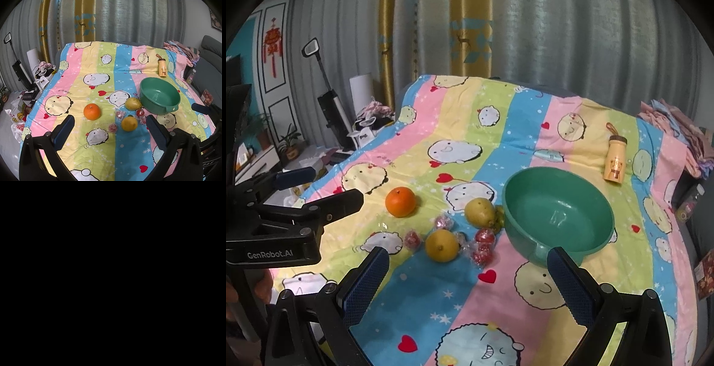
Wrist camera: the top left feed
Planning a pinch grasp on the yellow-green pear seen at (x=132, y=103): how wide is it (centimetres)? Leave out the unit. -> 6.5
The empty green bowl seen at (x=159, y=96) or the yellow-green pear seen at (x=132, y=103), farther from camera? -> empty green bowl
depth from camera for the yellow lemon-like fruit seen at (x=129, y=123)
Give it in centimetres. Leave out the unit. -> 24.9
